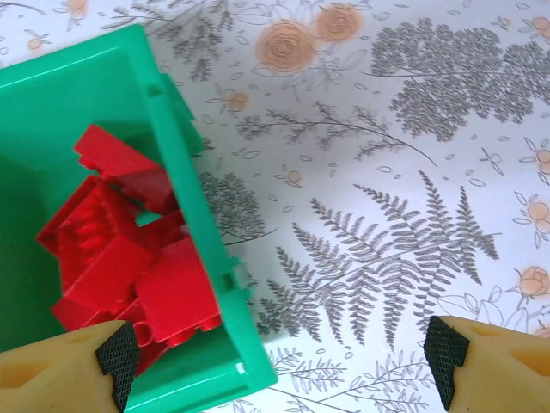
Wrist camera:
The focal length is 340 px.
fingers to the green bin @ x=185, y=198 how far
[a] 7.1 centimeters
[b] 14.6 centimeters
a
